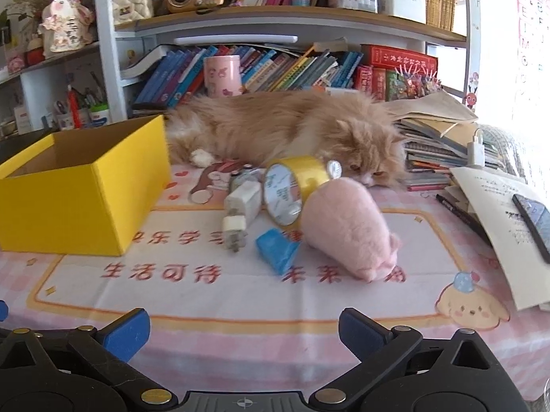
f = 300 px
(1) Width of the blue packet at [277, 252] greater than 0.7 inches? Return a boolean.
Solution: true
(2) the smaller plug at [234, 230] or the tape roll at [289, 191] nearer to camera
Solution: The smaller plug is in front.
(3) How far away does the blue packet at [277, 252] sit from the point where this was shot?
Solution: Around 11.5 inches.
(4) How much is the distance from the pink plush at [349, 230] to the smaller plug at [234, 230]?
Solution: Around 4.8 inches.
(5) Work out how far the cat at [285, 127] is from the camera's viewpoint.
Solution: About 19.8 inches from the camera.
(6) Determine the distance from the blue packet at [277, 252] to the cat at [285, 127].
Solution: ~11.9 inches
